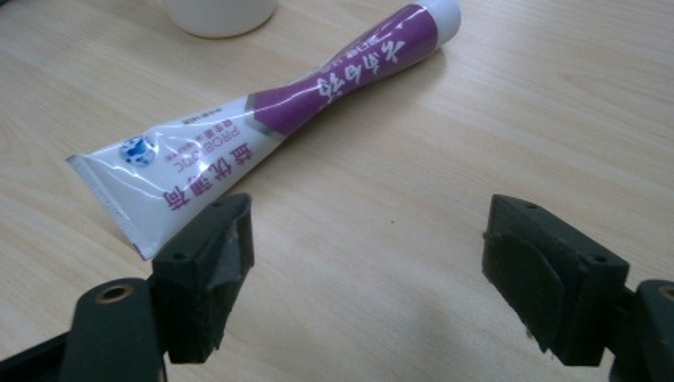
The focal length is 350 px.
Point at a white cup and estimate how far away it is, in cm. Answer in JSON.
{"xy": [212, 19], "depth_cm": 20.2}
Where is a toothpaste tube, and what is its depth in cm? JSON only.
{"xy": [154, 177], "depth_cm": 13.1}
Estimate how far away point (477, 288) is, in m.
0.133
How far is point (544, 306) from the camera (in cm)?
7.4
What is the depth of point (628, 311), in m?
0.064
